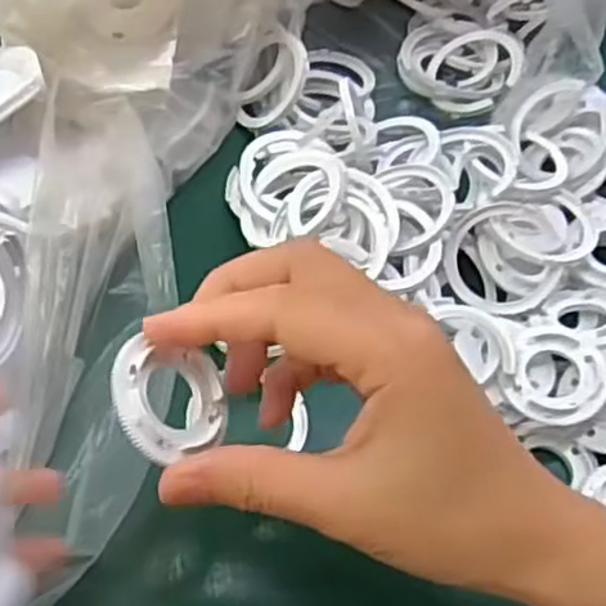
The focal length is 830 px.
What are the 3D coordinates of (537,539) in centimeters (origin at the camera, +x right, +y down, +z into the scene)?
(6.8, 7.0, 25.2)

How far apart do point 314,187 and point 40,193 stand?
0.12 m

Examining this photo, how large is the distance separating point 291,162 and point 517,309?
0.410 feet

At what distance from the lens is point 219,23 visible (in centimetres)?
45.5

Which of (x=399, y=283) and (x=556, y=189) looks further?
(x=556, y=189)

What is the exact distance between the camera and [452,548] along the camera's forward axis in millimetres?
249

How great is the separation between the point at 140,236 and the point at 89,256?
25mm

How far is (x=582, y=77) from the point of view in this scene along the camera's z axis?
44.4 centimetres

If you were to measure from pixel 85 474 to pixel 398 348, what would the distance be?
0.15 metres

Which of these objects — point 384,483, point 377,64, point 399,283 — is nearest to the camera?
point 384,483

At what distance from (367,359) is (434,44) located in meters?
0.31

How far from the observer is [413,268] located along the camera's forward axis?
0.38 m

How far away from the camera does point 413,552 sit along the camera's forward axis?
0.25 metres

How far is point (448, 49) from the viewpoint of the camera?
487 millimetres

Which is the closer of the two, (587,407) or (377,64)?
(587,407)

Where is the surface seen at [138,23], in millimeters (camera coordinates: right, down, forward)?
(-82, -137, 407)

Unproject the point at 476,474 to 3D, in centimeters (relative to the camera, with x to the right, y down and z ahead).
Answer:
(5.0, 5.0, 24.9)

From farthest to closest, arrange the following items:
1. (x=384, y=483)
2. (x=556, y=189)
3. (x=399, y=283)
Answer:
(x=556, y=189) > (x=399, y=283) > (x=384, y=483)

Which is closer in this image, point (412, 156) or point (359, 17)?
point (412, 156)

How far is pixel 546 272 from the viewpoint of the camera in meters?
0.40

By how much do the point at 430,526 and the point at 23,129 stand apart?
259mm

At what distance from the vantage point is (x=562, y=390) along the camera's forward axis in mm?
374

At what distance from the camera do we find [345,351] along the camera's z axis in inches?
9.55
